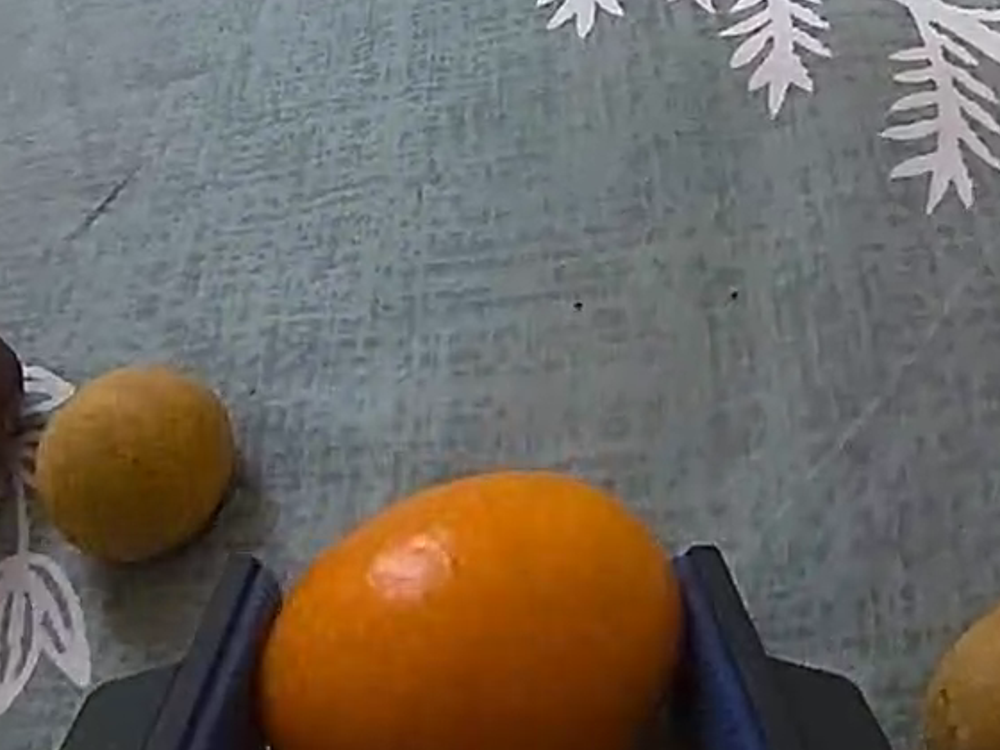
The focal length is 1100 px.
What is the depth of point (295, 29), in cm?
21.9
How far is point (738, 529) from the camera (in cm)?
12.9
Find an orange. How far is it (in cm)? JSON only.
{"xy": [474, 666], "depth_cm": 9.6}
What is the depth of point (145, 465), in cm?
13.7
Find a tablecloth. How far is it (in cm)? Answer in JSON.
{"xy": [483, 20], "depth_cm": 20.6}
